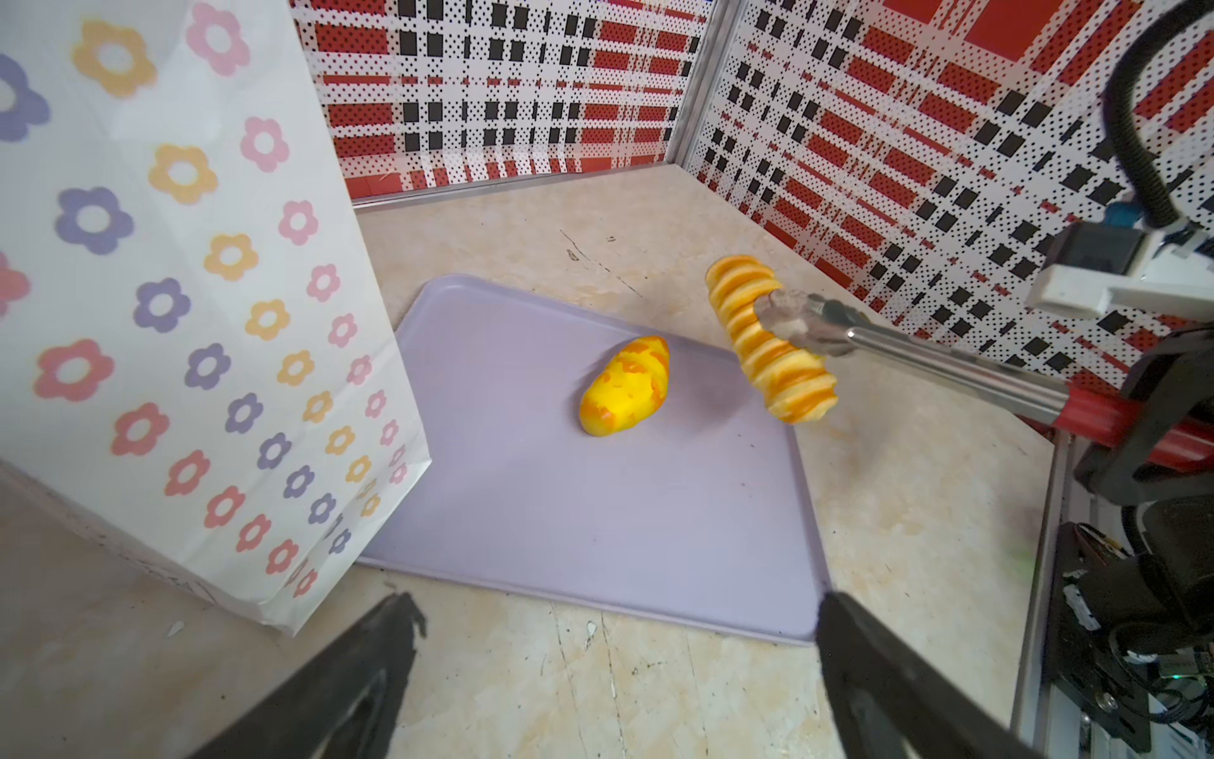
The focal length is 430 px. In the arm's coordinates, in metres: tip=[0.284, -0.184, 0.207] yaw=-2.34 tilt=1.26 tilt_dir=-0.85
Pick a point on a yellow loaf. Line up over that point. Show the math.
Yellow loaf: pixel (786, 372)
Spot straight below the gripper: (524, 746)
Gap right in the picture ≈ 0.151 m
Gap up in the picture ≈ 0.191 m
Picture right, in the arm's axes = (cos(yaw), sin(yaw)) = (cos(-2.34), sin(-2.34)) = (-0.696, -0.718)
Picture up, in the arm's axes = (-sin(yaw), cos(yaw)) = (0.718, -0.696)
Move = gap right × picture right + gap up × picture up = 0.151 × (-0.696, -0.718) + 0.191 × (0.718, -0.696) = (0.032, -0.241) m
Target = tip + move = (0.284, -0.184) + (0.032, -0.241) = (0.316, -0.425) m
Distance to move = √(0.032² + (-0.241)²) = 0.243 m
Lined up to begin with (within 0.02 m)? 0.243 ≥ 0.02, so no
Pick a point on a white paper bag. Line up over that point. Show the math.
White paper bag: pixel (212, 422)
Spot straight below the gripper: (524, 746)
Gap right in the picture ≈ -0.125 m
Gap up in the picture ≈ 0.059 m
Picture right, in the arm's axes = (cos(yaw), sin(yaw)) = (cos(-2.34), sin(-2.34)) = (-0.696, -0.718)
Picture up, in the arm's axes = (-sin(yaw), cos(yaw)) = (0.718, -0.696)
Move = gap right × picture right + gap up × picture up = -0.125 × (-0.696, -0.718) + 0.059 × (0.718, -0.696) = (0.129, 0.049) m
Target = tip + move = (0.284, -0.184) + (0.129, 0.049) = (0.413, -0.135) m
Distance to move = √(0.129² + 0.049²) = 0.138 m
Lined up to begin with (within 0.02 m)? 0.138 ≥ 0.02, so no
